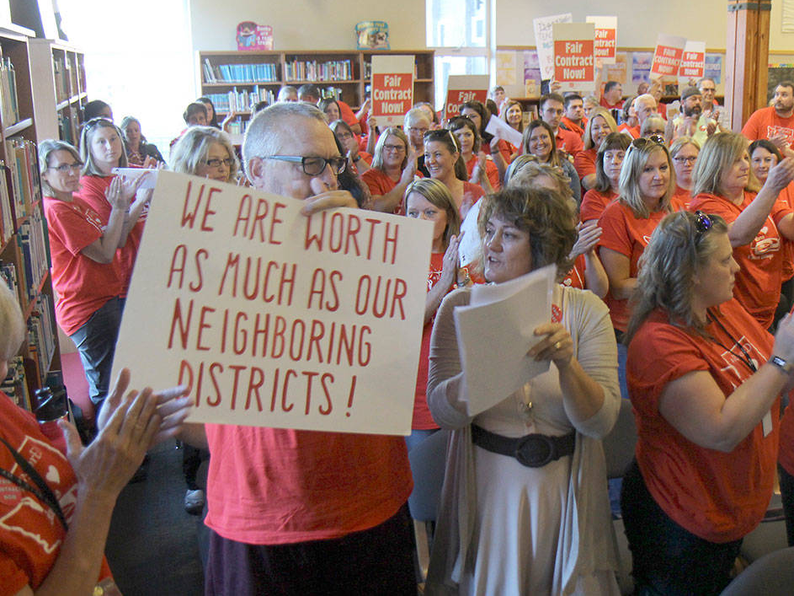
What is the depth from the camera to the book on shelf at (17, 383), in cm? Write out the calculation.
Opposite edges: (18, 355), (27, 410)
Real span parallel to the image plane ≈ 20.9 cm
Span in the image = √((27 − 18)² + (410 − 355)²) = 56 px
Focal length ≈ 750 px
Depth = focal length × real span ÷ span in the image = 750 × 20.9 ÷ 56 = 279.9 cm
